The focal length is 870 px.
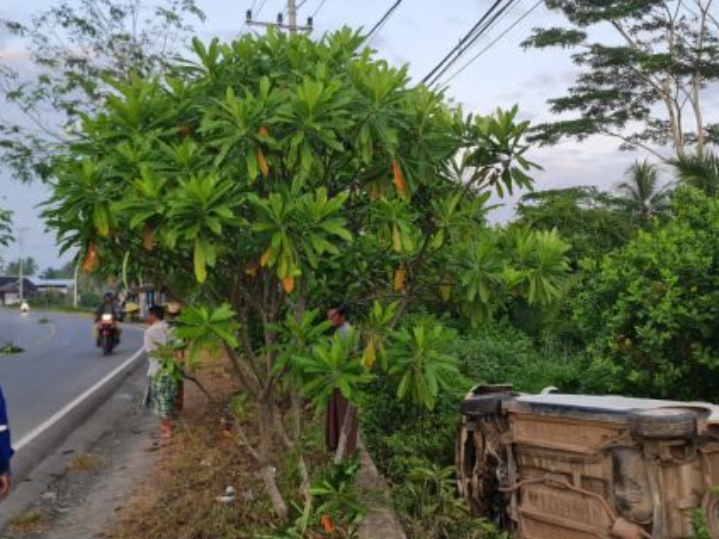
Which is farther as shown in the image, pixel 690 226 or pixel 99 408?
pixel 99 408

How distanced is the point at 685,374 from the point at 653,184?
2530 centimetres

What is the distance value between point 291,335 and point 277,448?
271 centimetres

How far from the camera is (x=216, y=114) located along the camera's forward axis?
5.16m

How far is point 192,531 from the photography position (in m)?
6.16

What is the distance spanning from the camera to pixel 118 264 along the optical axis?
216 inches

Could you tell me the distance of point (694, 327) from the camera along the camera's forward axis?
6.31 meters

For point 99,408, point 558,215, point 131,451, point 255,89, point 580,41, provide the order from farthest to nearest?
point 580,41
point 558,215
point 99,408
point 131,451
point 255,89

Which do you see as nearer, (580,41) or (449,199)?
(449,199)

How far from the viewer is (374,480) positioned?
6.49 metres

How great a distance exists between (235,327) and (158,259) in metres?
0.84

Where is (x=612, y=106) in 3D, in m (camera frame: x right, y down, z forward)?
(9.49, -6.11, 32.04)

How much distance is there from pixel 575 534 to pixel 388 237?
2.19 metres

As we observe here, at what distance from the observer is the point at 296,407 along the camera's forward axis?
613 cm

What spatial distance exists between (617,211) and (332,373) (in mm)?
20603

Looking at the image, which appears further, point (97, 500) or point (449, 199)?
point (97, 500)

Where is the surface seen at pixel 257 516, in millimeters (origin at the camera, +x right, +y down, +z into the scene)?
(-734, 1781, 6285)

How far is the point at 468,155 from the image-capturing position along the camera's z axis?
572cm

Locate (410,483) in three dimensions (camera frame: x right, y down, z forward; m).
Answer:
(0.39, 1.61, 6.48)

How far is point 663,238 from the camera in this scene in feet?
21.5

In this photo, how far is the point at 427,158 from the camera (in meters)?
5.39

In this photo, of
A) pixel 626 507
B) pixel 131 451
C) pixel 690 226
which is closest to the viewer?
pixel 626 507

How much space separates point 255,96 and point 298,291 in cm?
131
